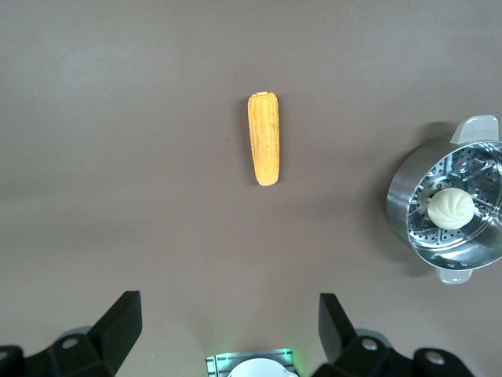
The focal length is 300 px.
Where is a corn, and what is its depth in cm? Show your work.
Pixel: (262, 104)
Opposite edges: (262, 92), (266, 185)
Apparent size = sqrt((266 - 262)**2 + (185 - 92)**2) = 93 px
Physical size ~ 15.5 cm
Depth = focal length * physical size / apparent size = 300 * 15.5 / 93 = 50.0 cm
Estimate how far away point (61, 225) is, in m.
0.564
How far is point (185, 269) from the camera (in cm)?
60.5
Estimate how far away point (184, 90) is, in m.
0.506
